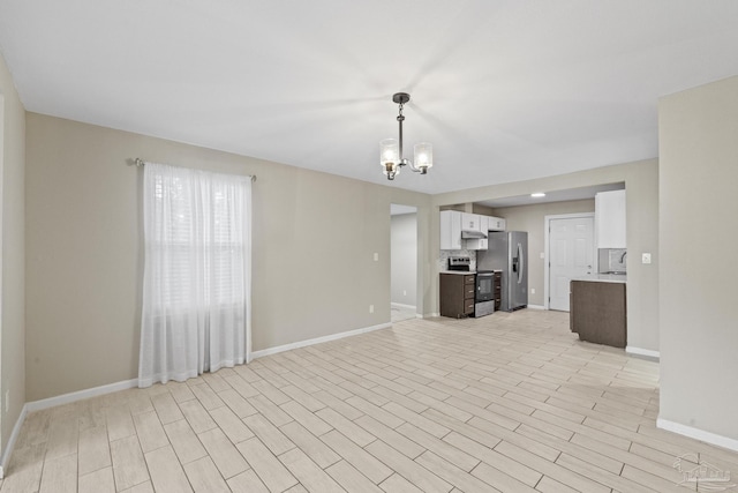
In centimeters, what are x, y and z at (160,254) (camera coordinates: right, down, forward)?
(-205, 8, 321)

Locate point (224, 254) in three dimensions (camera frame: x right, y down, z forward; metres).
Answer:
(-1.61, 0.09, 3.64)

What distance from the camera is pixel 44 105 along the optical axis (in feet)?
8.44

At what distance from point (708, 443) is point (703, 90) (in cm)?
239

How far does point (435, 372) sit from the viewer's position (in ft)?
11.4

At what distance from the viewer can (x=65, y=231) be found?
110 inches

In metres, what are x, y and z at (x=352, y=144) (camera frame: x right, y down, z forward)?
(-0.18, -1.09, 3.50)

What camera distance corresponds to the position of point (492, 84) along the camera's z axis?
2236 millimetres

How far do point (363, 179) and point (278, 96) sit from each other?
2.73m

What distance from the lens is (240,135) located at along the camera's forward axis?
3260 mm

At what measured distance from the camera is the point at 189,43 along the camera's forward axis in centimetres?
182

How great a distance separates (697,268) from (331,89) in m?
2.83

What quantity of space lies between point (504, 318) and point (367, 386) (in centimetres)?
408

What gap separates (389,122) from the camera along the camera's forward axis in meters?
2.90

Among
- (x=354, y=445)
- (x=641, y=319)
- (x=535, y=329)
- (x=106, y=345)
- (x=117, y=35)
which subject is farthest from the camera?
(x=535, y=329)

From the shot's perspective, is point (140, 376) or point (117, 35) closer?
point (117, 35)

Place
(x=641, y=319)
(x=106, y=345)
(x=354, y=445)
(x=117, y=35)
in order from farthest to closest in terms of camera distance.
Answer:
(x=641, y=319)
(x=106, y=345)
(x=354, y=445)
(x=117, y=35)

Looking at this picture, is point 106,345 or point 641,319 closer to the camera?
point 106,345

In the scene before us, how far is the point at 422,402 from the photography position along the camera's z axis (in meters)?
2.79

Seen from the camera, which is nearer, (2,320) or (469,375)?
(2,320)

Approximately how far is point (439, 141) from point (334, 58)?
1702 mm

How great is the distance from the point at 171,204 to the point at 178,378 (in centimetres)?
173

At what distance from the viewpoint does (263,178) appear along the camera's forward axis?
406cm
